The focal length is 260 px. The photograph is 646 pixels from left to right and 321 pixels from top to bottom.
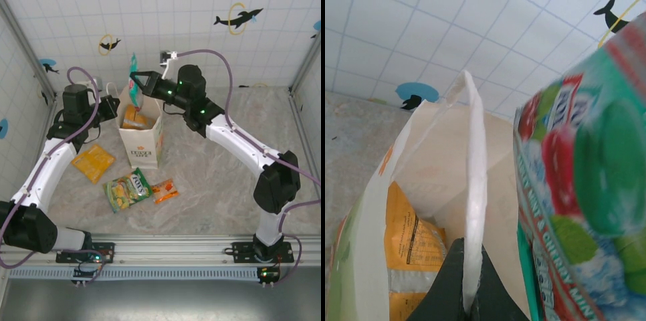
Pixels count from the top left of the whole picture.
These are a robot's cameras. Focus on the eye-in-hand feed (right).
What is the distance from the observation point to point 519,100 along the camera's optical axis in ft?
2.044

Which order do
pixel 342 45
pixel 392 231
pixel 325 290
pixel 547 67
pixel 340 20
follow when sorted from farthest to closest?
pixel 547 67
pixel 342 45
pixel 340 20
pixel 325 290
pixel 392 231

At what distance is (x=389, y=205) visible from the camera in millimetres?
210

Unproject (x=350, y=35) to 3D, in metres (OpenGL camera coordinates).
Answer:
(-0.208, 0.194, -0.387)

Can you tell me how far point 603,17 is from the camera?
0.477 meters

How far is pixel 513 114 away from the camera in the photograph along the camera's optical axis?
665 mm

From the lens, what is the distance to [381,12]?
371 mm

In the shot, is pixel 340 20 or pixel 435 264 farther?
pixel 340 20

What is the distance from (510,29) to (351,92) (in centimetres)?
31.3

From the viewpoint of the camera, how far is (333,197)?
1.169 ft

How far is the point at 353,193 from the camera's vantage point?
1.229 feet

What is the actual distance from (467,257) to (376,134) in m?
0.427

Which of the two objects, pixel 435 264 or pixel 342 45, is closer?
pixel 435 264

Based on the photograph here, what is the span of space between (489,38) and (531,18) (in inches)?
2.98

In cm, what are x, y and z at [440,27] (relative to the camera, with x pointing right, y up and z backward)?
(-7.2, 21.4, -41.7)

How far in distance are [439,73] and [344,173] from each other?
0.824ft

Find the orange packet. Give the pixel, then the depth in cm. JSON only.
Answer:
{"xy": [411, 236], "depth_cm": 21.4}

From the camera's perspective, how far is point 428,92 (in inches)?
20.85
